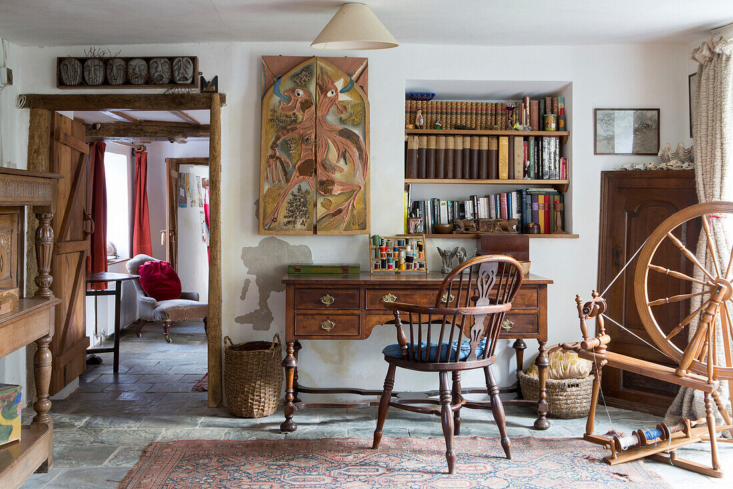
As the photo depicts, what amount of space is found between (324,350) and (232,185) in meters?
1.32

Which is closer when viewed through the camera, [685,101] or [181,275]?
[685,101]

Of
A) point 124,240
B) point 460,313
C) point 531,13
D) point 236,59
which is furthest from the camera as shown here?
point 124,240

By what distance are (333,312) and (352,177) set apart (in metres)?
1.01

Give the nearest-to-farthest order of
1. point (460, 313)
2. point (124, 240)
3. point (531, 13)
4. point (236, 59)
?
1. point (460, 313)
2. point (531, 13)
3. point (236, 59)
4. point (124, 240)

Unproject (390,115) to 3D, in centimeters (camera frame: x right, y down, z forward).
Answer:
(17, -90, 411)

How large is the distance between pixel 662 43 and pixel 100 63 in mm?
3857

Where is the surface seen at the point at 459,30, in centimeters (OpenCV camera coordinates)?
(60, -137, 377)

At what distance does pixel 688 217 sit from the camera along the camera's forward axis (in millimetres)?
2990

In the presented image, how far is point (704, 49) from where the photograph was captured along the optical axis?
364cm

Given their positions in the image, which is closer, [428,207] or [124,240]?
[428,207]

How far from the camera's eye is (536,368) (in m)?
4.04

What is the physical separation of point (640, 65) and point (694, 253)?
1361 mm

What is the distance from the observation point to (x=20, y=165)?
3996 mm

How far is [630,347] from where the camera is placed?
4.05m

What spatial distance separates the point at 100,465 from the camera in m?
3.04

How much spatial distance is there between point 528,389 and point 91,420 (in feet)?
9.27

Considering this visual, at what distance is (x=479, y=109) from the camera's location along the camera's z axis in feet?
14.1

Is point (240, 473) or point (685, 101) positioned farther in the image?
point (685, 101)

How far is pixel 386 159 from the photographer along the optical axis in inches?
162

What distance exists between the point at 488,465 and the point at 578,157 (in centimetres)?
225

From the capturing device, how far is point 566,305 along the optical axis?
4180mm

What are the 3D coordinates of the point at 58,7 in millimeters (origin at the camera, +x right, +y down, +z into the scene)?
(-1726, -1331, 3299)
